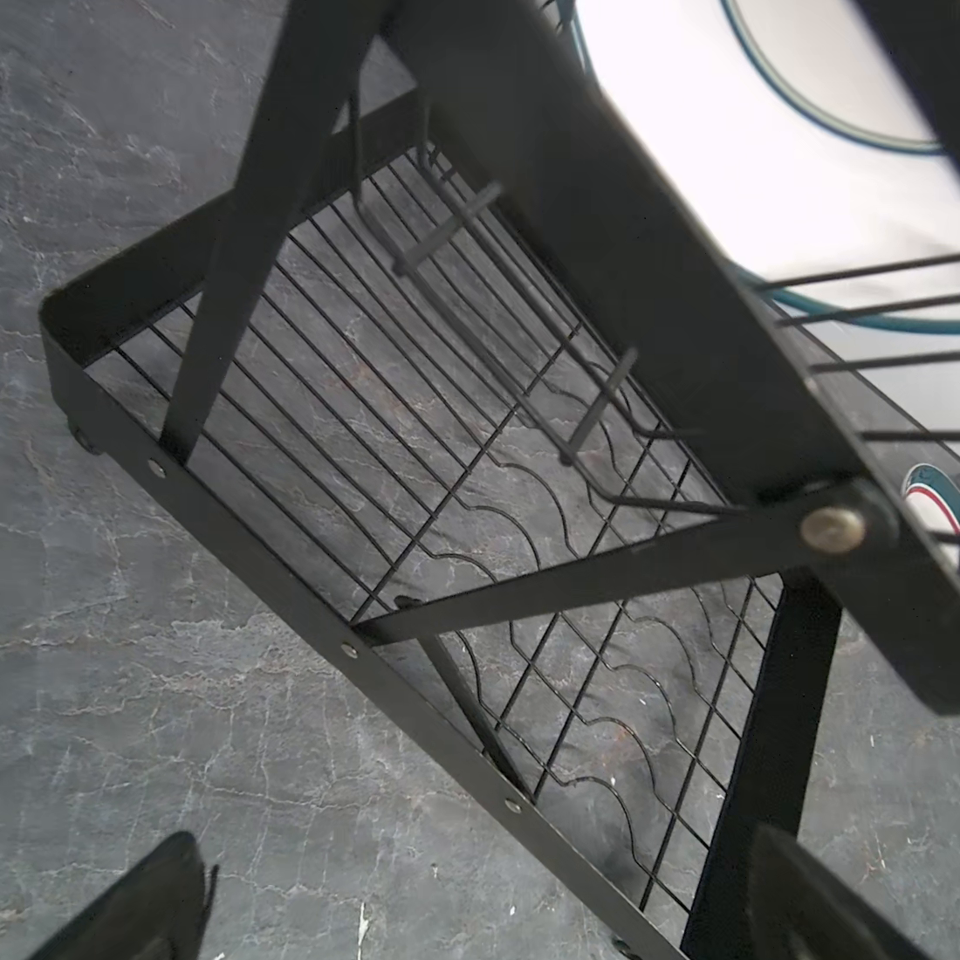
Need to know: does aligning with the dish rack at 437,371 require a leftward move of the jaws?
Yes
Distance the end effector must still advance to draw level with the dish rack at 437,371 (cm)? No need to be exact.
About 30 cm
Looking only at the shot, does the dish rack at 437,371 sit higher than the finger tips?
Yes
